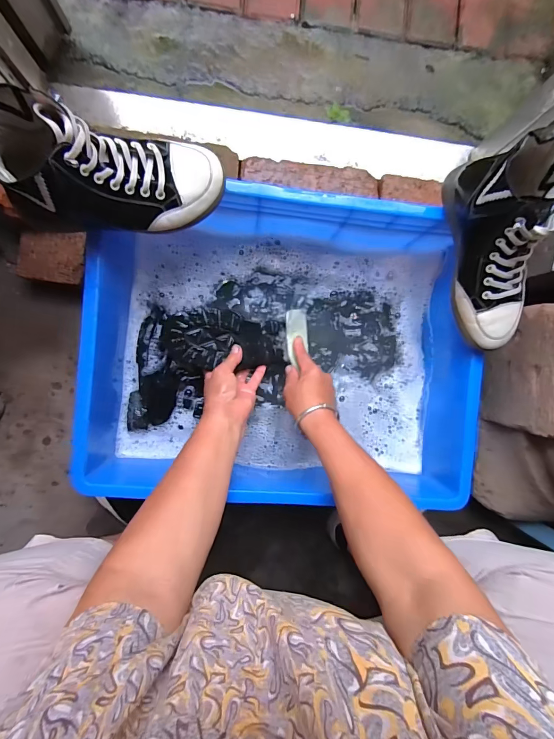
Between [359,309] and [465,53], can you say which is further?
[465,53]

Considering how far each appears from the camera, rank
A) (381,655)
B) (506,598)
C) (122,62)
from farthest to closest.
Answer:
(122,62) → (506,598) → (381,655)

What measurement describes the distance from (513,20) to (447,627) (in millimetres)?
987

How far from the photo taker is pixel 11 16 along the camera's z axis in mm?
485

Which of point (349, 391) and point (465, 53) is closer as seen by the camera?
point (349, 391)

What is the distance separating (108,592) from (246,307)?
0.412 meters

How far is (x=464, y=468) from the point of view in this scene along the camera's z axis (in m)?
0.490

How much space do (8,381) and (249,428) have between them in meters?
0.462

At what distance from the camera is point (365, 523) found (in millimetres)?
358

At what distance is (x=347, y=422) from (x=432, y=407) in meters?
0.141

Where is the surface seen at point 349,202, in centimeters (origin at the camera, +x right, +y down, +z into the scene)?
(9.5, -22.0, 46.1)

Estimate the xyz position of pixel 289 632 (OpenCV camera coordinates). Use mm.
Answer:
(8, 178, 238)

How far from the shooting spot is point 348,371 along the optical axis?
595mm

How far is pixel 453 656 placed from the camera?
230 millimetres

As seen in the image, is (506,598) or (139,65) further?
(139,65)

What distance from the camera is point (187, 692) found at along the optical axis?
205 mm

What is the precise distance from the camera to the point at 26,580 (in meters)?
0.293

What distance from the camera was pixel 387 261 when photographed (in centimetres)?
58.5

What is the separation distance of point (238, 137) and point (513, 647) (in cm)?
74.3

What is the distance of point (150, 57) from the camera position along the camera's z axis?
0.609 meters

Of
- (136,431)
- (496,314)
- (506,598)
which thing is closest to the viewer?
(506,598)

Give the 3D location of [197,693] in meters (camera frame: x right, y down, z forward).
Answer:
(-0.047, 0.191, 0.207)

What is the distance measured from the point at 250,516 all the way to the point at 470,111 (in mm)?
908
